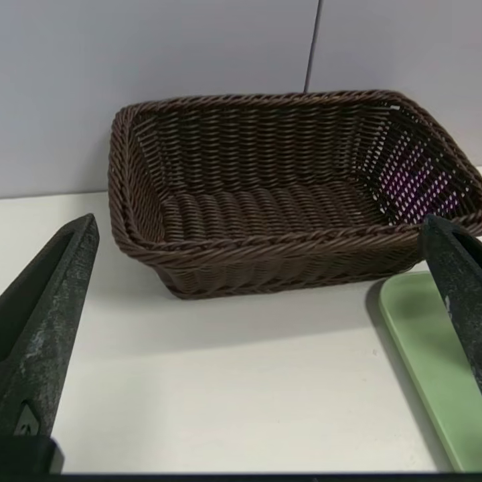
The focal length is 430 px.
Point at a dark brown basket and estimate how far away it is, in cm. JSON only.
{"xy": [305, 254], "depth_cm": 29.8}
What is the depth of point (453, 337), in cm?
35.2
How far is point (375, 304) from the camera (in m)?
0.377
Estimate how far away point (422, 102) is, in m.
0.455
